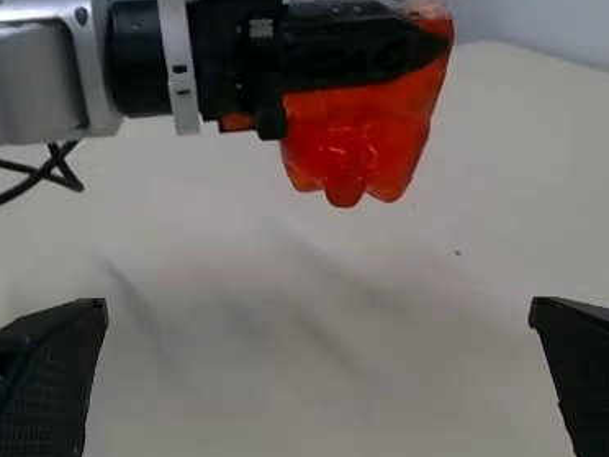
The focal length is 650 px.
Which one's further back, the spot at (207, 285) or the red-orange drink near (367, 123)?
spot at (207, 285)
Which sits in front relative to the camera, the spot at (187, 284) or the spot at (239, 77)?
spot at (239, 77)
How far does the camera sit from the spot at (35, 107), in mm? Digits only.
251
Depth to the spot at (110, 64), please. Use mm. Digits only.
256
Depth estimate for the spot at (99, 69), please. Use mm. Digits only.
253
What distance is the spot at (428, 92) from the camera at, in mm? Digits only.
277
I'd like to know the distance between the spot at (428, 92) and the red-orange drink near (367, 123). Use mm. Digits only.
28
